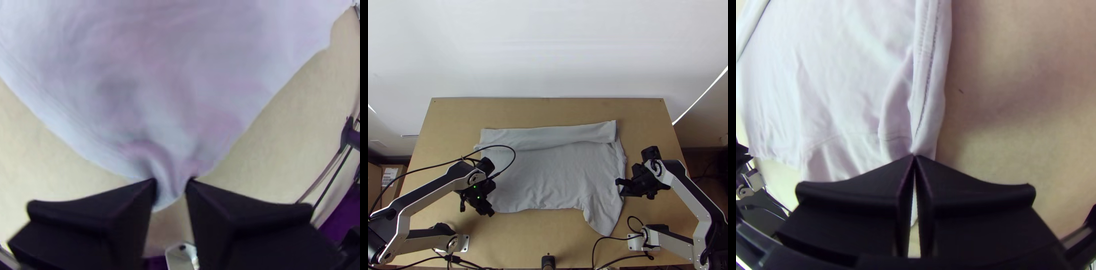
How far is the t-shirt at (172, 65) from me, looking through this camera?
0.094 m or so.

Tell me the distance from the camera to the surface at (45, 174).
It's about 0.095 m away.

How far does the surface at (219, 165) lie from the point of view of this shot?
About 0.130 m.

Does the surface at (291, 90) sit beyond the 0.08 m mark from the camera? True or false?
True.

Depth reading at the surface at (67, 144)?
Approximately 0.093 m.

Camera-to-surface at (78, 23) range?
Around 0.068 m.

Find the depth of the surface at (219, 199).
Somewhere near 0.063 m.

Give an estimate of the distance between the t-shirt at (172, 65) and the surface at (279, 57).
Close to 0.084 m.

